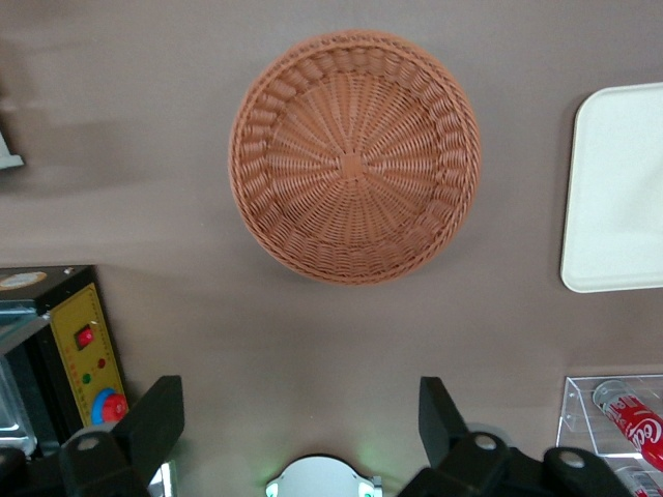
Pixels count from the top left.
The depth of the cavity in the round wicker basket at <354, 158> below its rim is 4.7 centimeters.
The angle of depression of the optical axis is 71°.
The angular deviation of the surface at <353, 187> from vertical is 89°.
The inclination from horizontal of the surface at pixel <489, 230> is 0°.
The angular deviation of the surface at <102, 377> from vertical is 0°.
